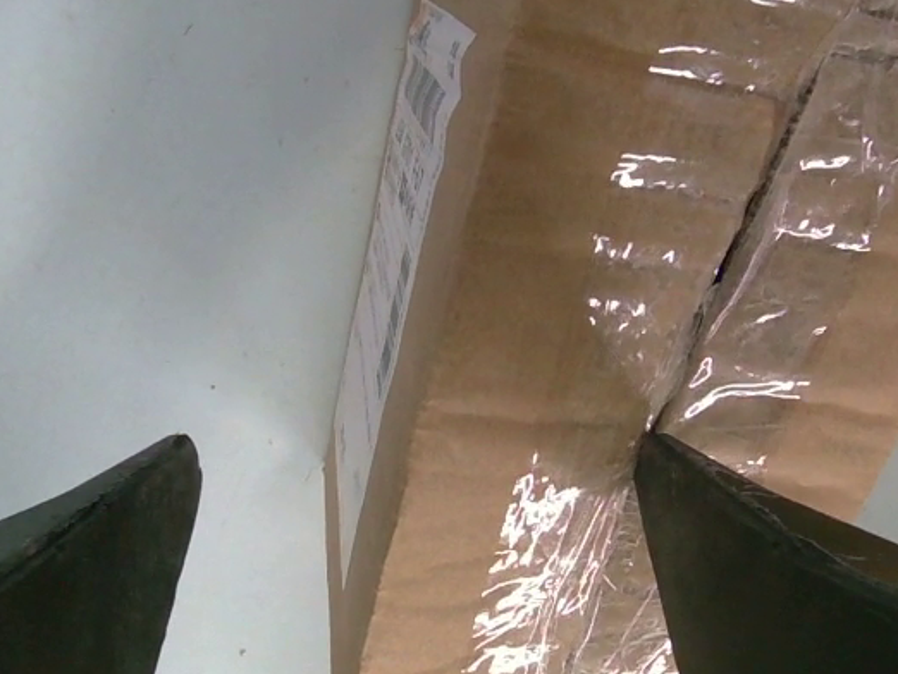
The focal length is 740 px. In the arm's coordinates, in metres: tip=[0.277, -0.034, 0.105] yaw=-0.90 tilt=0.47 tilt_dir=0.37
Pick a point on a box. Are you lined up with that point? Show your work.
Box: pixel (613, 133)
Going straight down, the gripper lands at: (416, 450)
Offset right in the image ≈ 0.031 m
Offset up in the image ≈ 0.063 m
Image right, in the arm's axes = (cos(yaw), sin(yaw)) = (cos(-0.90), sin(-0.90)) = (0.622, -0.783)
Image up, in the arm's axes = (-sin(yaw), cos(yaw)) = (0.783, 0.622)
Move = offset right × image right + offset up × image up = 0.031 × (0.622, -0.783) + 0.063 × (0.783, 0.622) = (0.069, 0.015) m
Goal = tip + move = (0.277, -0.034) + (0.069, 0.015) = (0.346, -0.019) m
Distance to move = √(0.069² + 0.015²) = 0.071 m
Lined up (within 0.02 m)? 0.071 ≥ 0.02, so no
